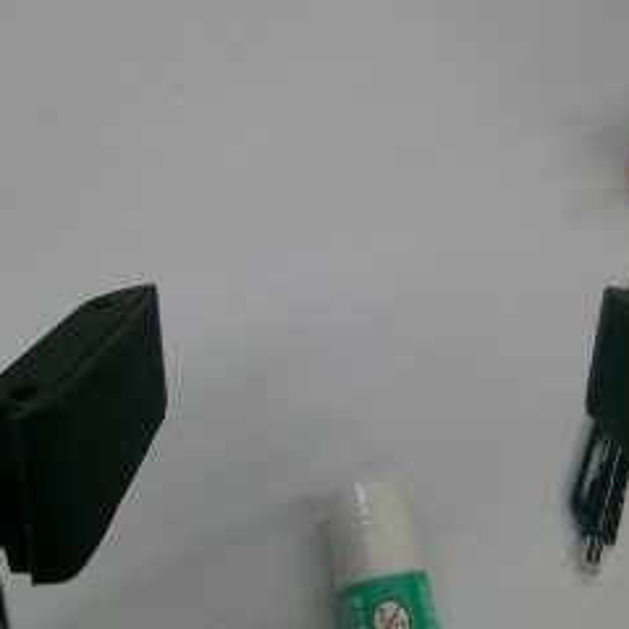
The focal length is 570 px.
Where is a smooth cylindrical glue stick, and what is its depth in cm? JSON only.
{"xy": [381, 577], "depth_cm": 14.9}
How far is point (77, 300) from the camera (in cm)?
20.3
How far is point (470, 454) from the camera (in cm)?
19.8
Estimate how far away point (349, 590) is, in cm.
15.0
